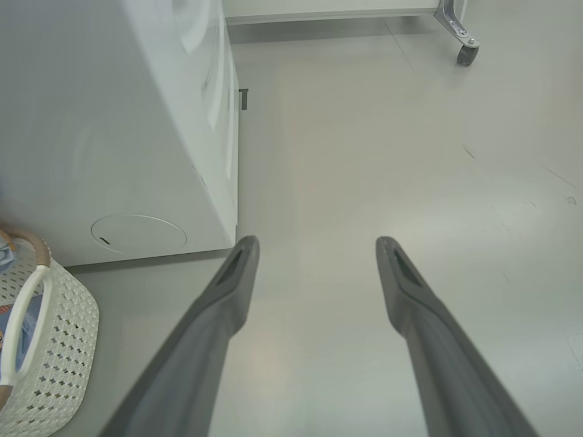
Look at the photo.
Prompt: Out of the point at (x=470, y=260) and the point at (x=294, y=106), which one is the farther away?
Response: The point at (x=294, y=106)

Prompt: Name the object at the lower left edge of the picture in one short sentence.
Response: It is a white basket with small holes in its sides.

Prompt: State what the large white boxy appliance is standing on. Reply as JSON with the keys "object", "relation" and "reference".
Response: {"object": "large white appliance", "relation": "on", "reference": "floor"}

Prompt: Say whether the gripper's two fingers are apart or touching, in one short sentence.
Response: The gripper's two fingers are apart.

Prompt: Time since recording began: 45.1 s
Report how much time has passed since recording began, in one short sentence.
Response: 45.1 s have passed since recording began.

